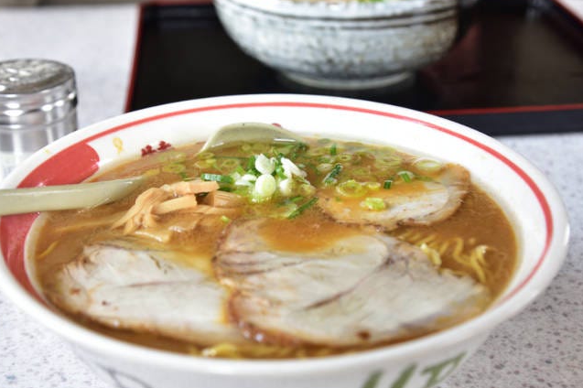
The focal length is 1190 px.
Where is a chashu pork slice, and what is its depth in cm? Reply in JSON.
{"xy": [340, 289], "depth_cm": 39.3}
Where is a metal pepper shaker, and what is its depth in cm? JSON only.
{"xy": [18, 111], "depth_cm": 54.8}
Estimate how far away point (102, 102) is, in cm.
68.7
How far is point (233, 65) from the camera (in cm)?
73.9
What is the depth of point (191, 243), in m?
0.44
